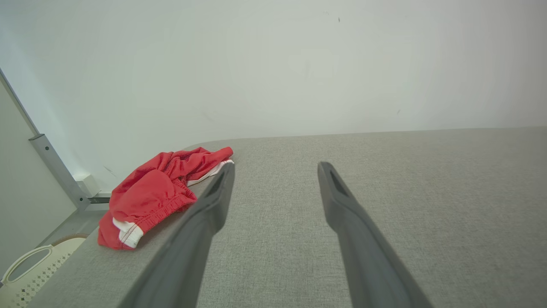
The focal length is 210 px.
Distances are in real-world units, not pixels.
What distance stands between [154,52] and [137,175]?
0.45 meters

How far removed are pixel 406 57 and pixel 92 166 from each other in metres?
1.13

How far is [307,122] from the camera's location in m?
0.64

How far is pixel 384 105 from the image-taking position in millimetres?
595

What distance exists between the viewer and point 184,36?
0.55 meters

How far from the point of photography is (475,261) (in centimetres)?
19.1

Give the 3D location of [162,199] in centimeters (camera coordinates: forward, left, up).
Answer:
(27.5, 15.2, -4.8)

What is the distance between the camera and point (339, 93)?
589 millimetres

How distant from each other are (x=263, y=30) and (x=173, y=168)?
0.43 meters

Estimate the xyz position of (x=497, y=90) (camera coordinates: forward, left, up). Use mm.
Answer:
(545, -633, 210)

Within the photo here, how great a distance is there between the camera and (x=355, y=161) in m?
0.35

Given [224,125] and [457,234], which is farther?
[224,125]

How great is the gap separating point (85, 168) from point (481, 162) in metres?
1.18

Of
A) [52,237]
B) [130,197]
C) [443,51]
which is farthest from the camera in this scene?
[52,237]

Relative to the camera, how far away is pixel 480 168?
0.987ft

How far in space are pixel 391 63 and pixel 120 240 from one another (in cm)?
68.8

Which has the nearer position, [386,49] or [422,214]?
[422,214]

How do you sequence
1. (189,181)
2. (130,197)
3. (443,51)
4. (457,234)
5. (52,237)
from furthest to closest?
1. (52,237)
2. (443,51)
3. (189,181)
4. (130,197)
5. (457,234)

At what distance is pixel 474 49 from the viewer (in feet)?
1.66

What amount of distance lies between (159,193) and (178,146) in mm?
473

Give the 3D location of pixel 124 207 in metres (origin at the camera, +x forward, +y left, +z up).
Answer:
(0.265, 0.198, -0.058)

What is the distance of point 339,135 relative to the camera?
0.46 m

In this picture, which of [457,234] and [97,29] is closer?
[457,234]
